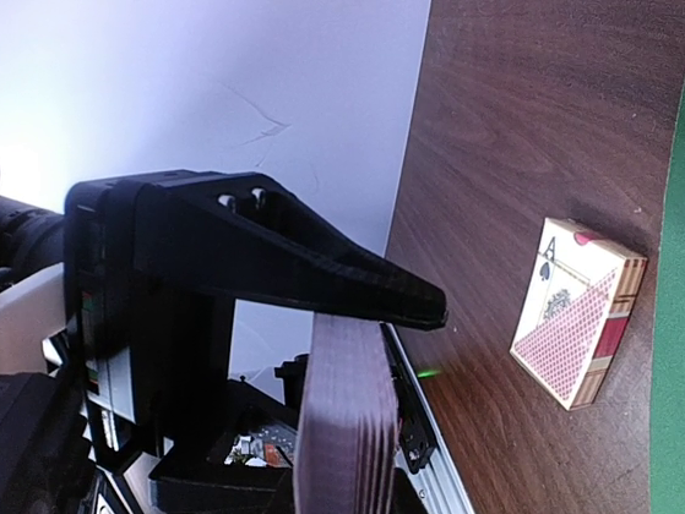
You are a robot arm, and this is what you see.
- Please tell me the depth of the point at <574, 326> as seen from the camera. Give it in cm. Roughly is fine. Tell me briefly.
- Relative to the camera, the point at <574, 326> sits at a depth of 20 cm.
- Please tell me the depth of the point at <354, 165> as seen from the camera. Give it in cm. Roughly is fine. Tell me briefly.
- Relative to the camera, the point at <354, 165> sits at a depth of 54 cm.
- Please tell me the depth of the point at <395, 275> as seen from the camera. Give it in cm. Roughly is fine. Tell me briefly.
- Relative to the camera, the point at <395, 275> sits at a depth of 11 cm.
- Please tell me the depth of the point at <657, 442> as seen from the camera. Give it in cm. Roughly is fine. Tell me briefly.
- Relative to the camera, the point at <657, 442> sits at a depth of 15 cm.
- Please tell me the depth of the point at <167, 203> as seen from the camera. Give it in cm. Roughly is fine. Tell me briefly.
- Relative to the camera, the point at <167, 203> sits at a depth of 9 cm.
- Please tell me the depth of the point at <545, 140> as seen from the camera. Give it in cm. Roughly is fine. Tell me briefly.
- Relative to the camera, the point at <545, 140> sits at a depth of 24 cm.
